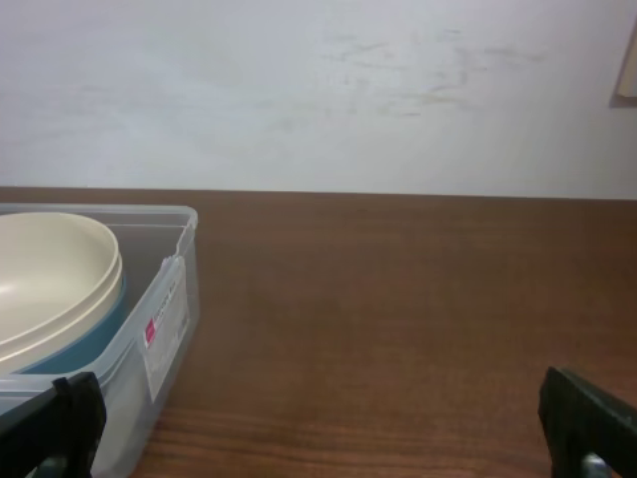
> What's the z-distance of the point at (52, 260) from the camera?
The point at (52, 260) lies at roughly 34.9 centimetres from the camera.
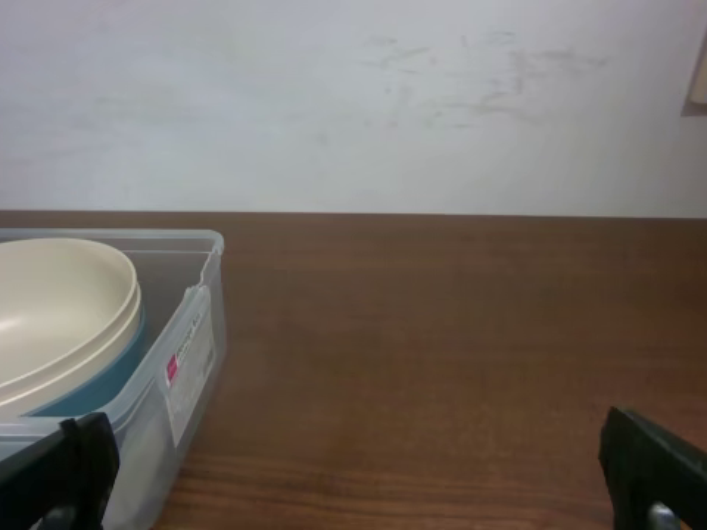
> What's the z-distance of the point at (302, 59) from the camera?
The point at (302, 59) lies at roughly 53.6 centimetres from the camera.
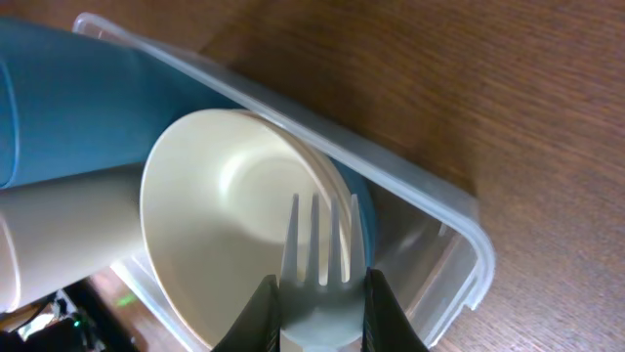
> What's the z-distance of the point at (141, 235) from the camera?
The point at (141, 235) lies at roughly 25.3 centimetres from the camera.
